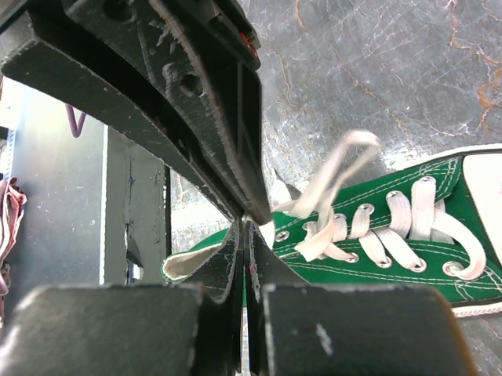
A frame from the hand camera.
Query: From this vantage point, how far off is the shoe near [420, 223]?
Result: 6in.
Query: how much to nudge the hand left or right for the shoe near [420, 223]
Result: 4in to the right.
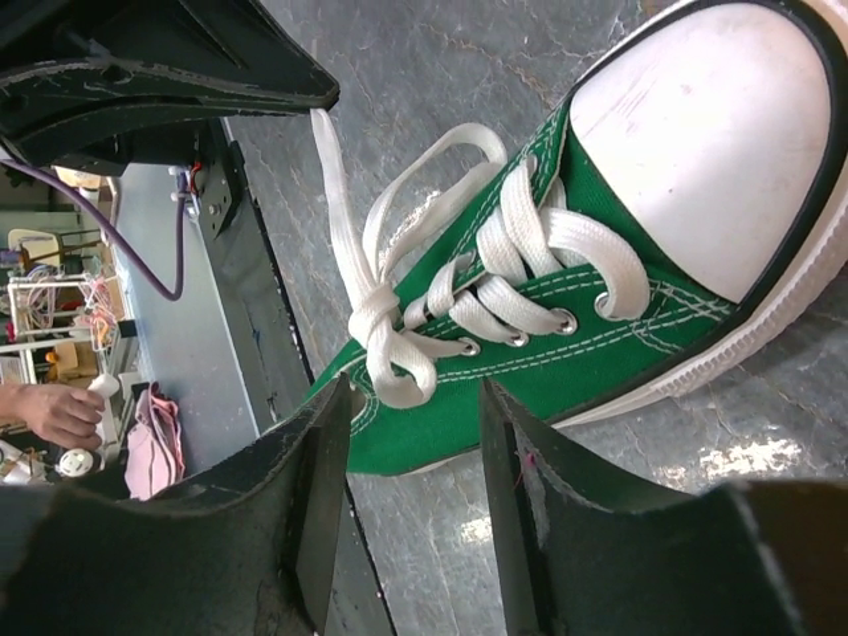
Query: From this vantage point, how far off is the shoe near [614, 264]?
Result: 5in.
Query: how much to nudge the hand left or right for the shoe near [614, 264]
Result: 2in to the right.
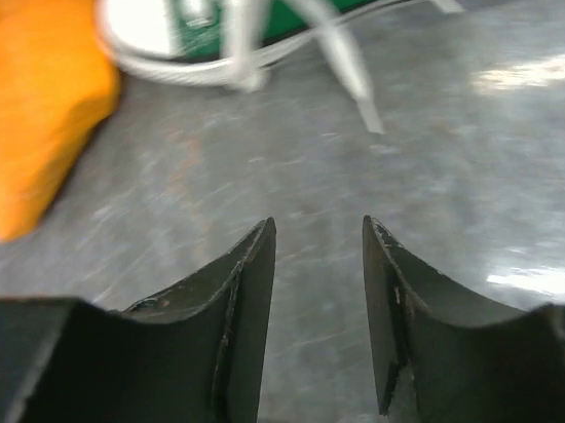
Query: From this vantage point, how far off is the shoe near [204, 7]?
Result: 7in.
Query: how much to nudge the hand left or right for the shoe near [204, 7]
Result: 2in to the left.
